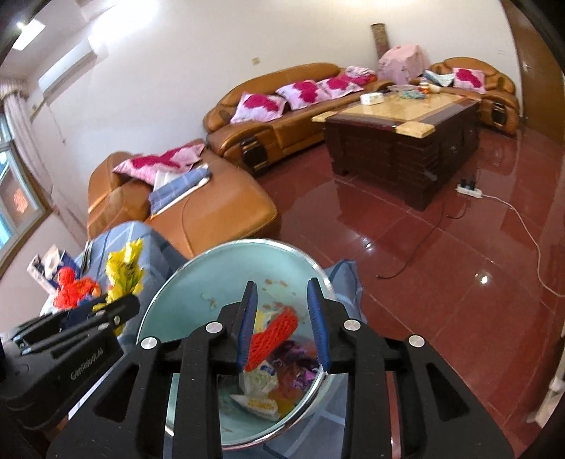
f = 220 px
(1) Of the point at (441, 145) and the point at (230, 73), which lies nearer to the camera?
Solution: point at (441, 145)
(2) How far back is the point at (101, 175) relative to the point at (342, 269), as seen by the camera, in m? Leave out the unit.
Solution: 0.65
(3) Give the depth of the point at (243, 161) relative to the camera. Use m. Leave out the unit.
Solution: 1.72
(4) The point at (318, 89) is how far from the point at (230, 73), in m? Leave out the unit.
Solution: 1.08
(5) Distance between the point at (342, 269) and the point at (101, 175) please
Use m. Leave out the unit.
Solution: 1.61
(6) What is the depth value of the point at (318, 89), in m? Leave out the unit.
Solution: 1.98
